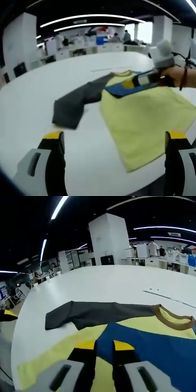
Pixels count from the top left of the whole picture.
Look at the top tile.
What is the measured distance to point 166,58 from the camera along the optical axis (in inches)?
6.01

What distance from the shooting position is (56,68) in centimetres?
71.2

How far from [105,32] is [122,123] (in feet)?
22.281

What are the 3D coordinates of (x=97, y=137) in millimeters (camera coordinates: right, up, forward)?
(-4, -99, 202)

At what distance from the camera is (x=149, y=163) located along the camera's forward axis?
4.80 inches

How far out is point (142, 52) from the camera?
2.232m

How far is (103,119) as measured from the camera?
245mm

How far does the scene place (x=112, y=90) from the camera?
12.73 inches

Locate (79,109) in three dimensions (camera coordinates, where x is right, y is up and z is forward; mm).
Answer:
(-64, -38, 284)

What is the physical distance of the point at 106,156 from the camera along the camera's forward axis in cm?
15.9

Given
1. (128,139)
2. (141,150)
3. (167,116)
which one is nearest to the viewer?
(141,150)

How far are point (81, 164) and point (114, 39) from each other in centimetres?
477.6

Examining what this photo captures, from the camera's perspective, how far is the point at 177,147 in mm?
47

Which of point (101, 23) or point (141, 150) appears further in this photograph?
point (101, 23)

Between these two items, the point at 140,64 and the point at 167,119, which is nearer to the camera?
the point at 167,119

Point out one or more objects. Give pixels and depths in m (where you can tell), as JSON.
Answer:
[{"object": "shirt", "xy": [147, 122], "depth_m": 0.208}, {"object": "table", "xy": [25, 106]}]

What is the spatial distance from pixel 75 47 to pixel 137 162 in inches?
99.85

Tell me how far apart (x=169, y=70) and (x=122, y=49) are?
256.6cm
